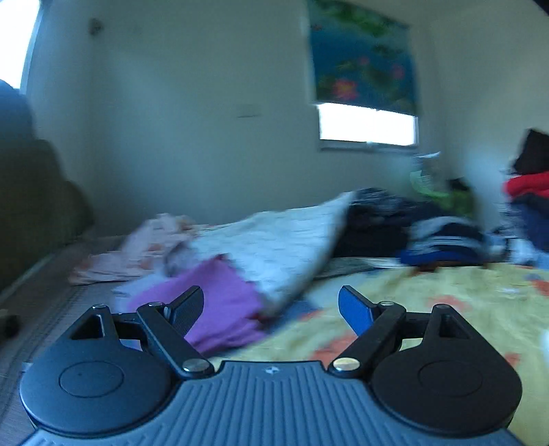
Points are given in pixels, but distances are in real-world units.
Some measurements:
What distance separates point (x=171, y=43) from point (x=259, y=107)? Tell me briefly.
Answer: Around 0.87 meters, point to point.
What distance separates point (x=423, y=274) from point (x=193, y=27)? Tell me briefly.
Answer: Around 2.10 meters, point to point.
What distance separates point (x=177, y=88) from point (x=251, y=250)? Tell me briefly.
Answer: Around 1.43 meters, point to point.
Is point (x=251, y=250) or point (x=259, y=107) the nearer one? Tell me briefly.
Answer: point (x=251, y=250)
Can you tell me which is farther away, point (x=171, y=43) or point (x=140, y=269)? Tell me briefly.
Answer: Point (x=171, y=43).
